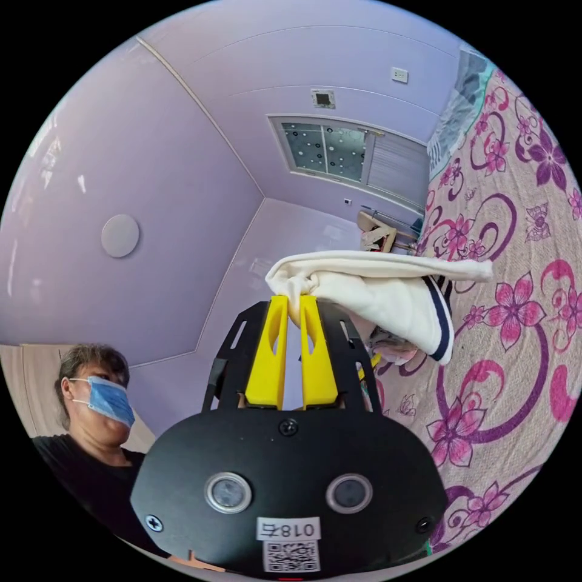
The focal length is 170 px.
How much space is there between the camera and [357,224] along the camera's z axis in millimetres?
2201

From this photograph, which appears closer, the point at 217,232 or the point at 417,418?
the point at 417,418

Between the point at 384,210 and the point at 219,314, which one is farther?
the point at 219,314

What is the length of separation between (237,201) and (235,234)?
52.8 cm

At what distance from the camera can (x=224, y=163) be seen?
1.657 metres

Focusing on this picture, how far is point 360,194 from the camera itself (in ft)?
5.389

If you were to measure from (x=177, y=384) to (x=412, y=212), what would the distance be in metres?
3.608

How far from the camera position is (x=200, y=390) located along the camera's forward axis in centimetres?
207.7

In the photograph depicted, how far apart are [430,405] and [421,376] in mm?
82

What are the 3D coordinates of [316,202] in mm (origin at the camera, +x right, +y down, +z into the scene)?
(333, -1379, 2268)

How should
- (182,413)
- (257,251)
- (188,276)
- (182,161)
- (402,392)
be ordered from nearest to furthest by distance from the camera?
(402,392) → (182,161) → (182,413) → (188,276) → (257,251)

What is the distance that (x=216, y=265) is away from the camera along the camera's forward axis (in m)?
2.506

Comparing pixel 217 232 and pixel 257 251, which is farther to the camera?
pixel 257 251

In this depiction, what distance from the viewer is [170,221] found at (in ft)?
4.837

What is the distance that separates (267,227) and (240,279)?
0.978m

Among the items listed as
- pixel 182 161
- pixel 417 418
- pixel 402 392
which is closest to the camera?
pixel 417 418

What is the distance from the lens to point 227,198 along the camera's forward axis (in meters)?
2.029

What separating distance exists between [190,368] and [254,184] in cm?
310.0

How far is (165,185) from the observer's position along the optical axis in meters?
1.198

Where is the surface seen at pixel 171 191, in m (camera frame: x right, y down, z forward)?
(-1.252, -1.077, 1.299)

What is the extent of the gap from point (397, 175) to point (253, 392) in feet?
5.963

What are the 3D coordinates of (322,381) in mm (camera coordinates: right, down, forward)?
(12, 35, 65)

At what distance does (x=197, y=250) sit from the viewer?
6.713ft
